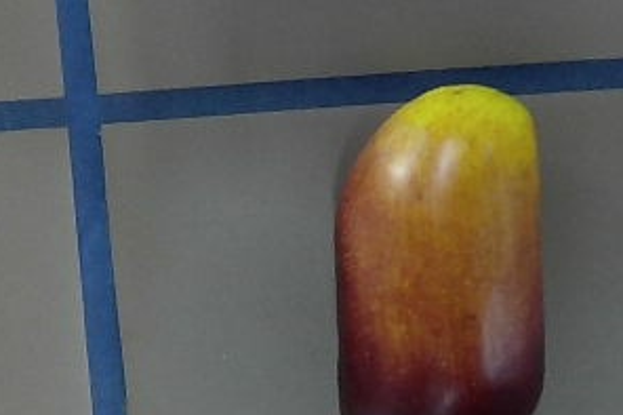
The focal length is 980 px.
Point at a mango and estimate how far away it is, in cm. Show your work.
Pixel: (438, 287)
Opposite edges: (338, 290), (542, 286)
Size in the image = √((542 − 338)² + (290 − 286)²) = 204 px
Actual size ≈ 5.8 cm
Distance from the camera = focal length × actual size ÷ size in the image = 980 × 5.8 ÷ 204 = 27.9 cm
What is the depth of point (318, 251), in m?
0.32
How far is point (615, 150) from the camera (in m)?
0.32
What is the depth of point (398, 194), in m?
0.26
